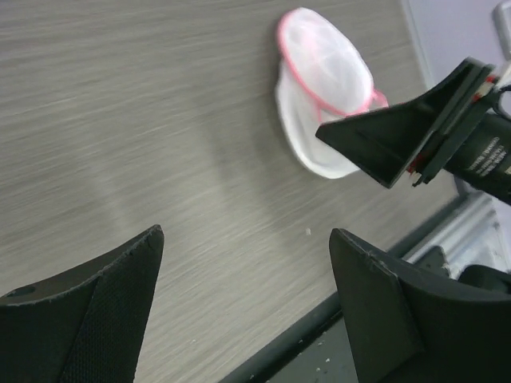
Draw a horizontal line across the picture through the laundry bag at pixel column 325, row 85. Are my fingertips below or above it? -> Below.
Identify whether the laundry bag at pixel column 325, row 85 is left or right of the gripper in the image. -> Right.
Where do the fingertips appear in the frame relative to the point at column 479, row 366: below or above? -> Above.
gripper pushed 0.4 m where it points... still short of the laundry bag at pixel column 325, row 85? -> Nope.
